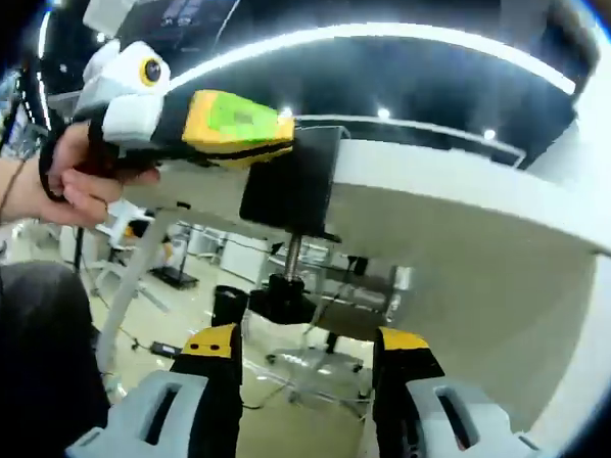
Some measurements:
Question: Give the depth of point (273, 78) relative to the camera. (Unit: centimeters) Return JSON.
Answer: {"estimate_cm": 255.4}

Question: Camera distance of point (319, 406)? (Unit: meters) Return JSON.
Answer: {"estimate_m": 0.703}

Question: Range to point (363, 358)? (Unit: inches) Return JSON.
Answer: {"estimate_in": 48.3}

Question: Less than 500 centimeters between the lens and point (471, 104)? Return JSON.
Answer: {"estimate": true}

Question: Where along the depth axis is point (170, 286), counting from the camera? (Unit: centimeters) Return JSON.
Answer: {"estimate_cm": 171.7}

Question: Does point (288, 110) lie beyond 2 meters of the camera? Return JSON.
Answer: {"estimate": true}

